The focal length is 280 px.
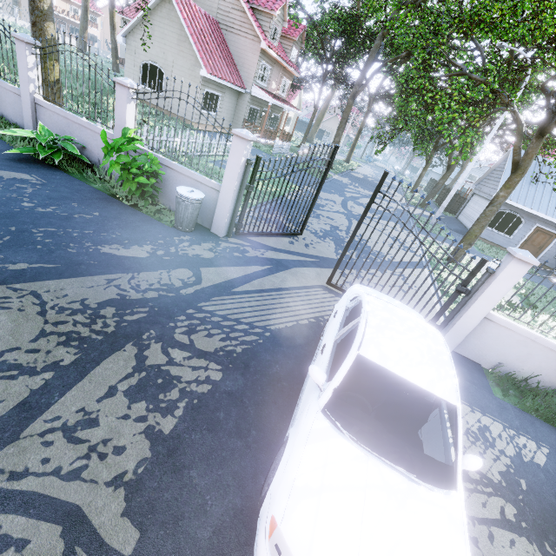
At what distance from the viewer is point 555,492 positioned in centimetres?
416

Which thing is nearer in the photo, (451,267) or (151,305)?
(151,305)

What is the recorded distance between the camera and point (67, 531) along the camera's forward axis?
2.20 metres

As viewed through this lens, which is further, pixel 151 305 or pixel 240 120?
pixel 240 120

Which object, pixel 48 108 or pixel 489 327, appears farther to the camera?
pixel 48 108

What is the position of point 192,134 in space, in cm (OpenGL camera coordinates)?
(-479, 805, -1556)

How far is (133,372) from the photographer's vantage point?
11.4 feet

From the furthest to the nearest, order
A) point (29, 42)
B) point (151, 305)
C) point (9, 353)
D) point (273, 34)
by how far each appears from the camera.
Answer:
point (273, 34) → point (29, 42) → point (151, 305) → point (9, 353)

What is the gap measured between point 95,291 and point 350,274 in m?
6.31

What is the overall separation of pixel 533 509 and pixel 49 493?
576 cm

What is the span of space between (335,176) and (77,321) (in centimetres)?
2472

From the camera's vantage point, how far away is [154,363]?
3662mm

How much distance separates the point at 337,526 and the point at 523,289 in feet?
49.5

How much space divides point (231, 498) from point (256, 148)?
22400mm

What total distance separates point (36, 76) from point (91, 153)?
244 centimetres

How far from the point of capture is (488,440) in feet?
15.0

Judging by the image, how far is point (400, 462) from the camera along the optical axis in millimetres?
2592

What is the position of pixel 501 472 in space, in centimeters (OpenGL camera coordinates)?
(332, -288, -412)

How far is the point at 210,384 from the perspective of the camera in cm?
369

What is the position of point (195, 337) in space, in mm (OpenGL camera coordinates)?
(-1259, -912, -4262)

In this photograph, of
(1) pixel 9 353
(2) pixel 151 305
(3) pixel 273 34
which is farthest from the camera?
(3) pixel 273 34

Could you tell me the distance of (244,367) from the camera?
13.5 ft

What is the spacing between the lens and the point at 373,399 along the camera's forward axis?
418 centimetres
